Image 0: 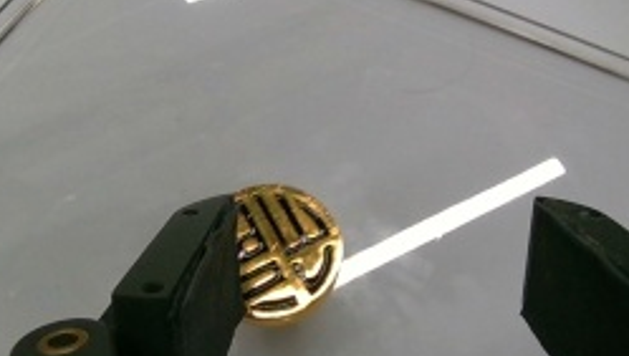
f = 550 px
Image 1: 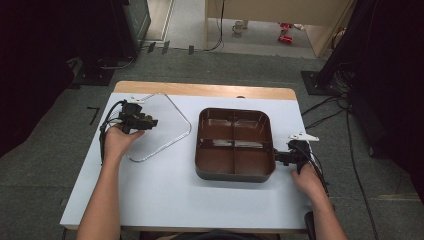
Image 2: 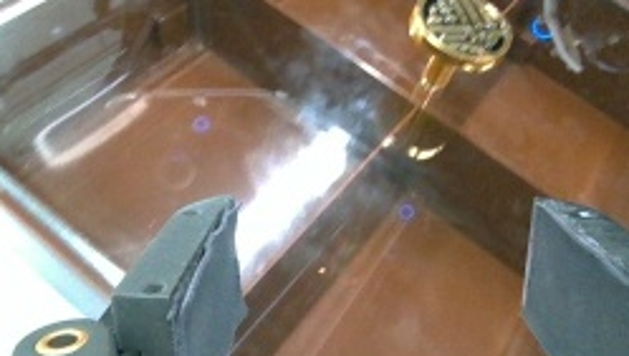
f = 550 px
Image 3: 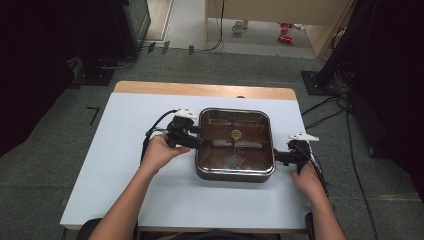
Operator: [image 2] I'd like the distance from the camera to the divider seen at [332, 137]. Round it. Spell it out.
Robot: twenty-five centimetres
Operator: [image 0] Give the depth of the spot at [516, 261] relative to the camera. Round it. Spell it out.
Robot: sixteen centimetres
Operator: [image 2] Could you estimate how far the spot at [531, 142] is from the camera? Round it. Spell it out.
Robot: twenty-seven centimetres
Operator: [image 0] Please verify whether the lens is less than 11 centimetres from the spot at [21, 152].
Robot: no
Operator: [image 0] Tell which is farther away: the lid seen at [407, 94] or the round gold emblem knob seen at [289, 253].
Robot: the lid
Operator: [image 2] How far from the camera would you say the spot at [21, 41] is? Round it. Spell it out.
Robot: twenty centimetres
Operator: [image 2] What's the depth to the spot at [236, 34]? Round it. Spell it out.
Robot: twenty-five centimetres
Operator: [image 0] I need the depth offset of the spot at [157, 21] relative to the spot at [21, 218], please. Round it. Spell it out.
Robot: four centimetres
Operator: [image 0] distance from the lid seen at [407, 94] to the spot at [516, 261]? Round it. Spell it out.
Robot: seven centimetres
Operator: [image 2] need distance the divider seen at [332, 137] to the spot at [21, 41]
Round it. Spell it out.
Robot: thirteen centimetres
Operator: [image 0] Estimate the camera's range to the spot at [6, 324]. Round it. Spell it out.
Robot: fifteen centimetres
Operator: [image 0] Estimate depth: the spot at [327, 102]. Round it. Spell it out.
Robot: nineteen centimetres
